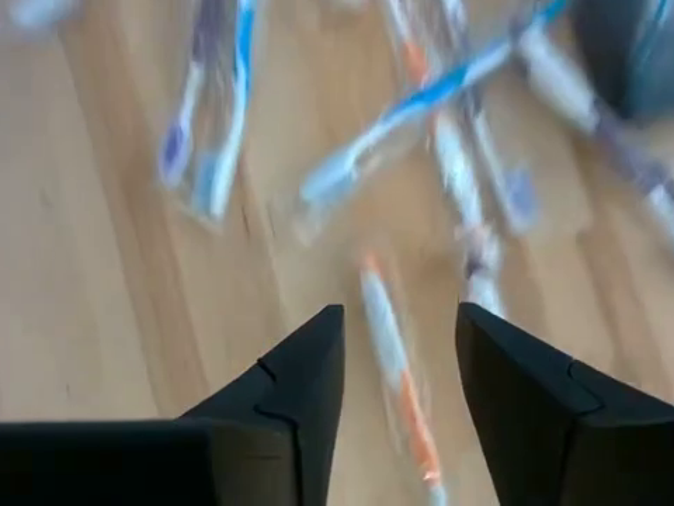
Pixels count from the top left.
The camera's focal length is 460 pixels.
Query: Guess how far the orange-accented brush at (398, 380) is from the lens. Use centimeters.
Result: 22.9 centimeters
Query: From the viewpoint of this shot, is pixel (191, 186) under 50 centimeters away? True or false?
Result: true
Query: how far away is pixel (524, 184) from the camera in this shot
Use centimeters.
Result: 24.2 centimeters
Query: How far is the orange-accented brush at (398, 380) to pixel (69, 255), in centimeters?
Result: 17.1 centimeters
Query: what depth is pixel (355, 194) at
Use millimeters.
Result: 238 millimeters
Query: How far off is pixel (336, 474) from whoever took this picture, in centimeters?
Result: 22.3 centimeters
